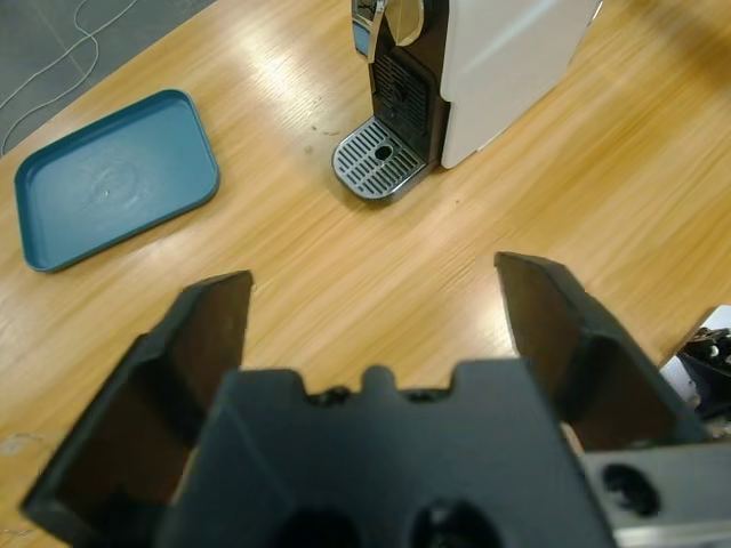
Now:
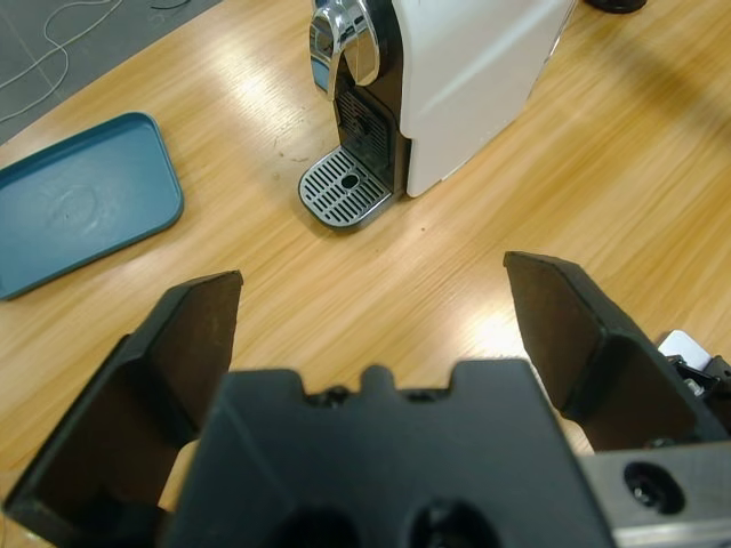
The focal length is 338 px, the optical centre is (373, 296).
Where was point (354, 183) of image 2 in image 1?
[388, 154]
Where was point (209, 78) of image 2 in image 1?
[242, 53]
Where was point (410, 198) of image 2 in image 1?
[445, 169]
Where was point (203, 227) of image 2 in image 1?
[239, 202]
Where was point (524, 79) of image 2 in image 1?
[568, 41]
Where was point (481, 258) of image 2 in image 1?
[517, 231]
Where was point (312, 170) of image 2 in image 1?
[345, 142]
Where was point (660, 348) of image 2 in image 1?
[705, 325]
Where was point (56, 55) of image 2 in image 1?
[86, 44]
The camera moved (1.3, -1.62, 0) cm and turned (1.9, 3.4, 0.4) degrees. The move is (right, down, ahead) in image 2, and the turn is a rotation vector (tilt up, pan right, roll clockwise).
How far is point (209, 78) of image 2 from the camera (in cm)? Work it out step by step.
Match in image 1: (242, 53)
Lens distortion: small
Corrected for the turn = (242, 53) rotated by (-1.9, -3.4, -0.4) degrees = (220, 65)
Parallax in y = 65 - 78 = -13 px
Pixels from centre = 65 - 296 = -231 px
Depth = (focal length * move down - pixels from centre * move ahead) / parallax = (338 * (-1.62) - (-231) * 0) / (-13) = (-547.56 - 0) / (-13) = -547.56 / (-13) = 42.1 cm
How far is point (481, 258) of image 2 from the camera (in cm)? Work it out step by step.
Match in image 1: (517, 231)
Lens distortion: small
Corrected for the turn = (517, 231) rotated by (-1.9, -3.4, -0.4) degrees = (493, 243)
Parallax in y = 243 - 258 = -15 px
Pixels from centre = 243 - 296 = -53 px
Depth = (focal length * move down - pixels from centre * move ahead) / parallax = (338 * (-1.62) - (-53) * 0) / (-15) = (-547.56 - 0) / (-15) = -547.56 / (-15) = 36.5 cm
